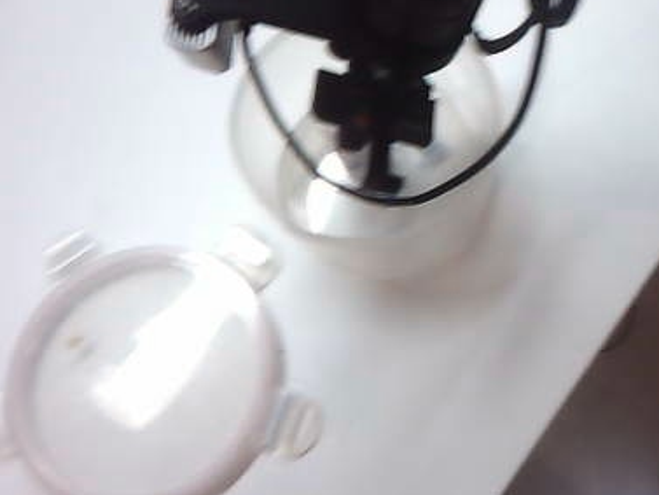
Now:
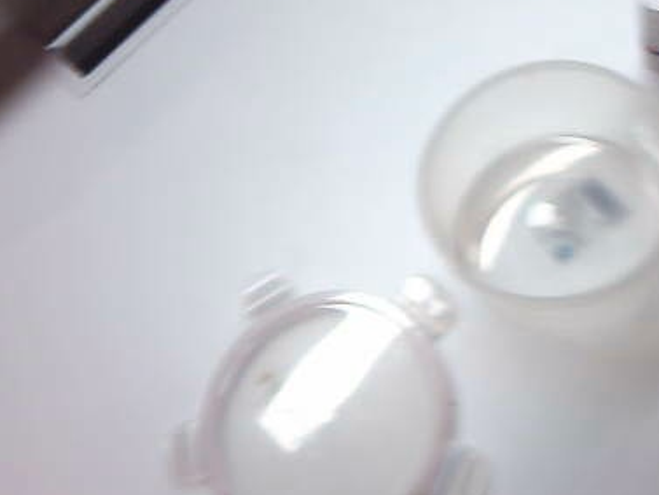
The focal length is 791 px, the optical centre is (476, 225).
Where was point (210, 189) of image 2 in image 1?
[0, 145]
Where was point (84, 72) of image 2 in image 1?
out of view
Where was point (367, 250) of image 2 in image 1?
[182, 202]
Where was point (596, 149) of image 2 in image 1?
hidden
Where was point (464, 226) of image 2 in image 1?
[284, 172]
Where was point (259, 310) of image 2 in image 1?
[65, 270]
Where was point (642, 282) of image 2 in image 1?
[463, 218]
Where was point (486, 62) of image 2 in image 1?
hidden
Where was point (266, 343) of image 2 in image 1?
[74, 306]
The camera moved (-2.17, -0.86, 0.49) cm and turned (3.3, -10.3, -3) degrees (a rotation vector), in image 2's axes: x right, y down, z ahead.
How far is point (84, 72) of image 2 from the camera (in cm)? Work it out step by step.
Match in image 1: out of view, so can't triangulate
Depth by eye: about 64.9 cm
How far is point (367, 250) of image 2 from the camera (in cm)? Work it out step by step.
Match in image 1: (182, 202)
Lens distortion: small
Corrected for the turn = (182, 202) rotated by (-3.3, 10.3, 3) degrees = (336, 237)
Parallax in x = 336 - 367 = -31 px
Pixels from centre = 336 - 476 = -140 px
Depth = (focal length * move right - pixels from centre * move ahead) / parallax = (791 * (-2.17) - (-140) * 0.49) / (-31) = (-1716.47 - (-68.6)) / (-31) = -1647.87 / (-31) = 53.2 cm
